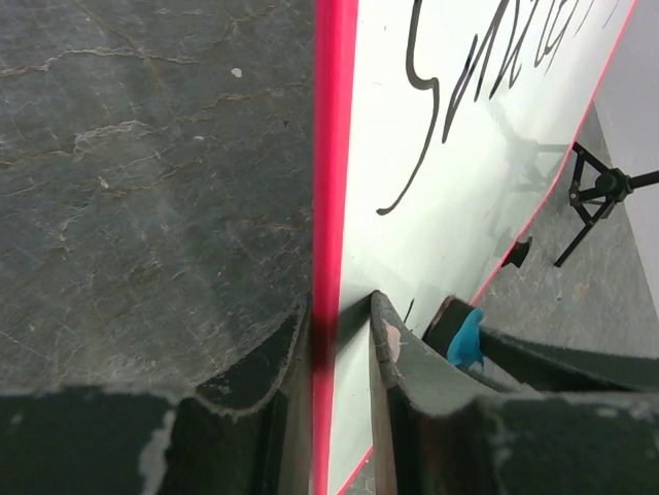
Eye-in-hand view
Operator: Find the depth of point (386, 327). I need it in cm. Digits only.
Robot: 10.9
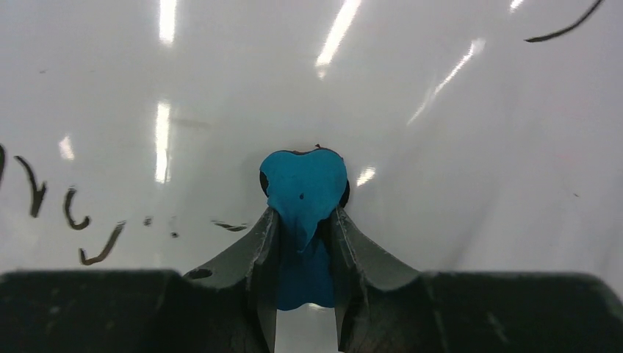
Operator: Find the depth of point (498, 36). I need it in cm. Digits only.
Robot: 12.8
